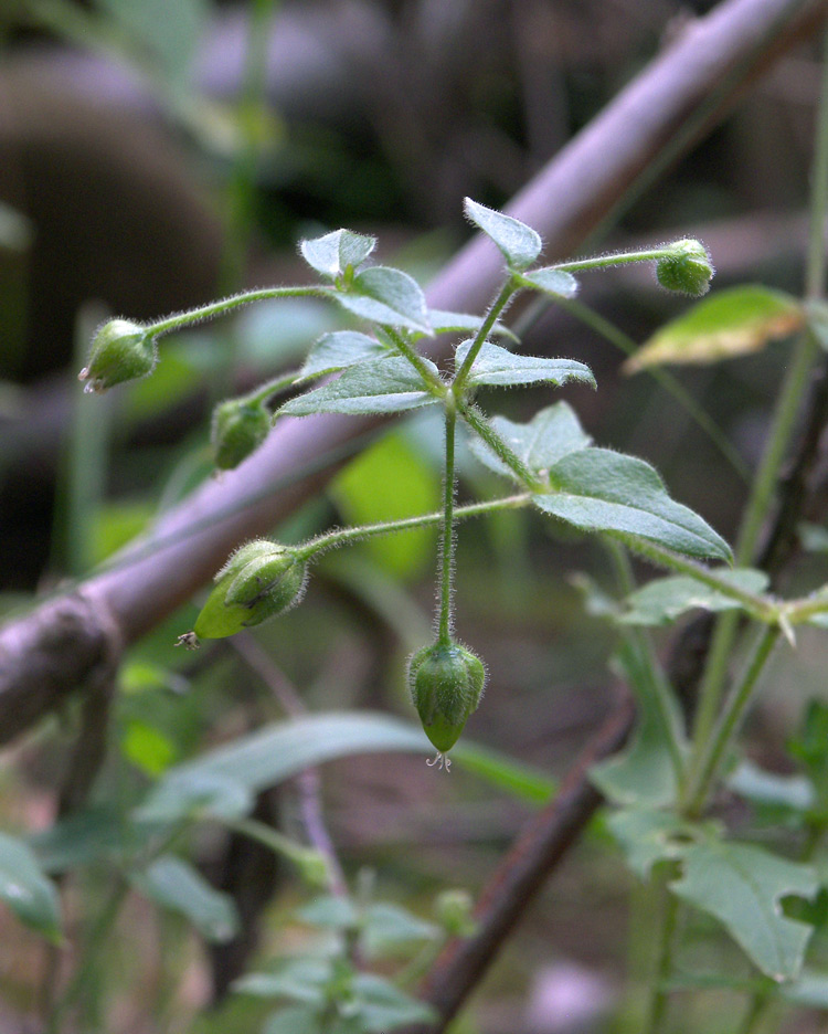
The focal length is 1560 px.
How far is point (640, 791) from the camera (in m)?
0.184
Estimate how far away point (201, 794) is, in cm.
19.5
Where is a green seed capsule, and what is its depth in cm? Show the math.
Location: (252, 589)
Endpoints: (195, 633), (296, 556)
Size in the image = √((296 − 195)² + (633 − 556)²) = 127 px
Real size ≈ 1.1 cm
Depth = focal length × real size / size in the image = 1560 × 1.1 / 127 = 13.5 cm
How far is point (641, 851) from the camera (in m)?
0.167
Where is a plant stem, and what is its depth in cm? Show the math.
Location: (446, 529)
Endpoints: (444, 644), (450, 392)
Size in the image = √((450 − 444)² + (644 − 392)²) = 252 px
Real size ≈ 2.0 cm
Depth = focal length × real size / size in the image = 1560 × 2.0 / 252 = 12.4 cm
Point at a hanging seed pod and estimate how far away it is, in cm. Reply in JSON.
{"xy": [445, 689], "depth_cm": 12.7}
